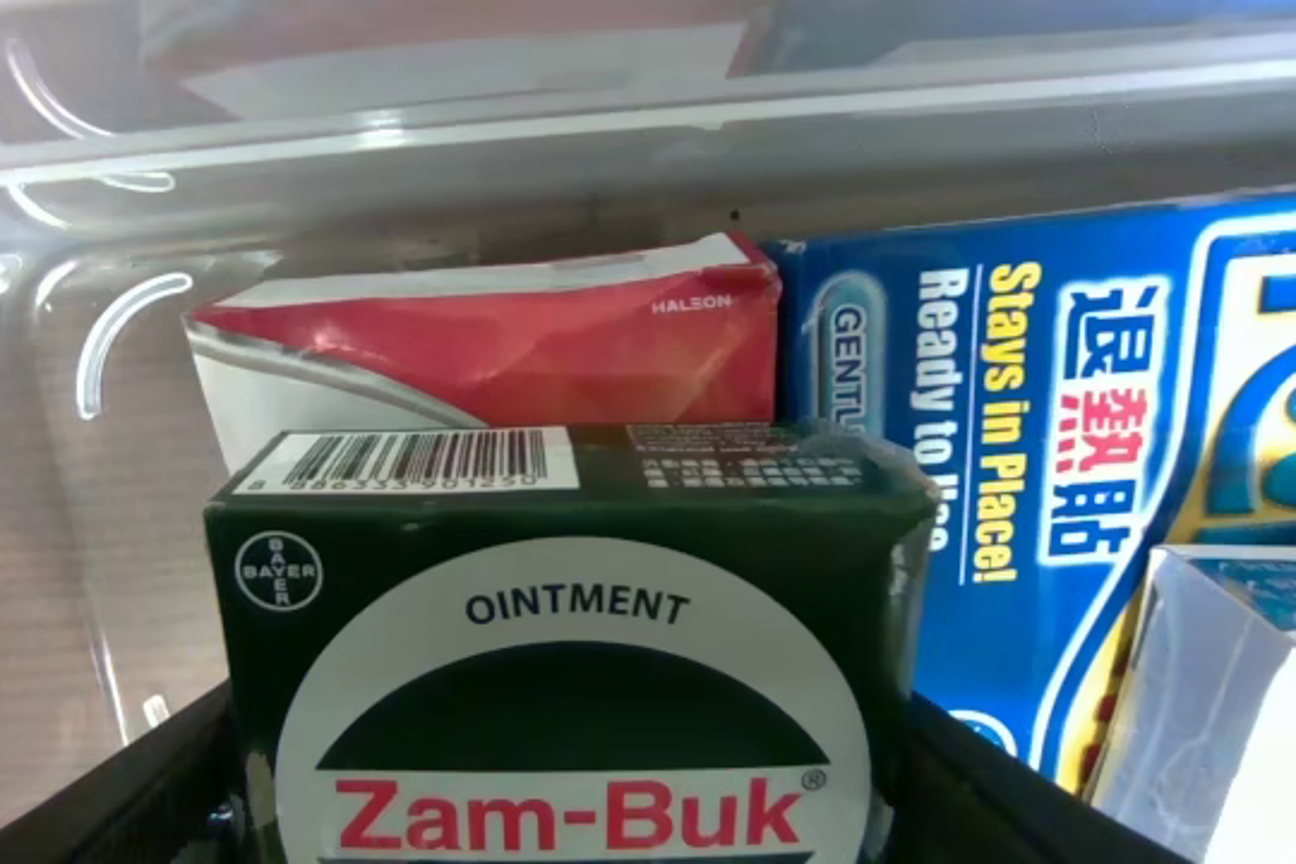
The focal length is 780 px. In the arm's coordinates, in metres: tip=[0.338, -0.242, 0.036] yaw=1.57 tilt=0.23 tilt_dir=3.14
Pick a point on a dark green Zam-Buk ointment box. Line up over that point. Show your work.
Dark green Zam-Buk ointment box: pixel (570, 649)
Where the gripper would land: (528, 709)
Error right in the image ≈ 0.003 m
Error up in the image ≈ 0.021 m
Image right, in the arm's axes = (cos(yaw), sin(yaw)) = (cos(1.57), sin(1.57)) = (0.001, 1.000)
Image up, in the arm's axes = (-sin(yaw), cos(yaw)) = (-1.000, 0.001)
Move = error right · image right + error up · image up = 0.003 · (0.001, 1.000) + 0.021 · (-1.000, 0.001) = (-0.021, 0.003) m
Target = tip + move = (0.338, -0.242) + (-0.021, 0.003) = (0.317, -0.239) m
Distance to move = √((-0.021)² + 0.003²) = 0.021 m
Already lined up (within 0.02 m)? 0.021 ≥ 0.02, so no
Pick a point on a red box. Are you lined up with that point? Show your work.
Red box: pixel (488, 349)
Where the gripper would land: (528, 709)
Error right in the image ≈ -0.005 m
Error up in the image ≈ 0.044 m
Image right, in the arm's axes = (cos(yaw), sin(yaw)) = (cos(1.57), sin(1.57)) = (0.001, 1.000)
Image up, in the arm's axes = (-sin(yaw), cos(yaw)) = (-1.000, 0.001)
Move = error right · image right + error up · image up = -0.005 · (0.001, 1.000) + 0.044 · (-1.000, 0.001) = (-0.044, -0.005) m
Target = tip + move = (0.338, -0.242) + (-0.044, -0.005) = (0.294, -0.247) m
Distance to move = √((-0.044)² + (-0.005)²) = 0.044 m
Lined up (within 0.02 m)? 0.044 ≥ 0.02, so no
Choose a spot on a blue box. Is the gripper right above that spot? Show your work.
Blue box: pixel (1062, 483)
Where the gripper would land: (528, 709)
Error right in the image ≈ 0.066 m
Error up in the image ≈ 0.027 m
Image right, in the arm's axes = (cos(yaw), sin(yaw)) = (cos(1.57), sin(1.57)) = (0.001, 1.000)
Image up, in the arm's axes = (-sin(yaw), cos(yaw)) = (-1.000, 0.001)
Move = error right · image right + error up · image up = 0.066 · (0.001, 1.000) + 0.027 · (-1.000, 0.001) = (-0.027, 0.066) m
Target = tip + move = (0.338, -0.242) + (-0.027, 0.066) = (0.311, -0.176) m
Distance to move = √((-0.027)² + 0.066²) = 0.071 m
Lined up (within 0.02 m)? 0.071 ≥ 0.02, so no
